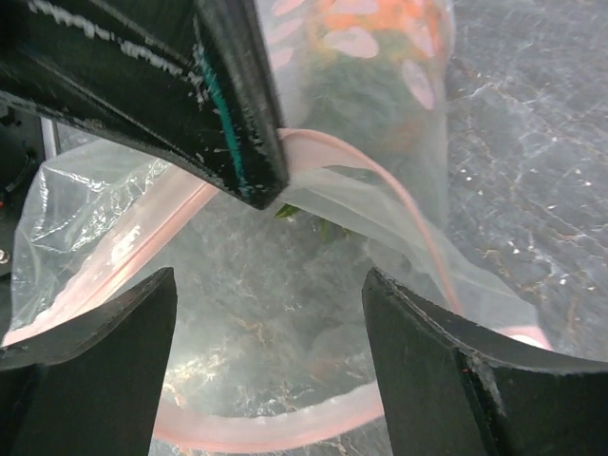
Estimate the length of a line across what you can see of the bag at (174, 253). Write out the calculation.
Actual size: about 32.8 cm
Endpoints: (13, 300), (445, 176)
Size in pixels = sqrt((445 - 13)^2 + (300 - 176)^2) = 449 px
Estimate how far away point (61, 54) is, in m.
0.087
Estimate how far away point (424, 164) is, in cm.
29.7
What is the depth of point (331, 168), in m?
0.112
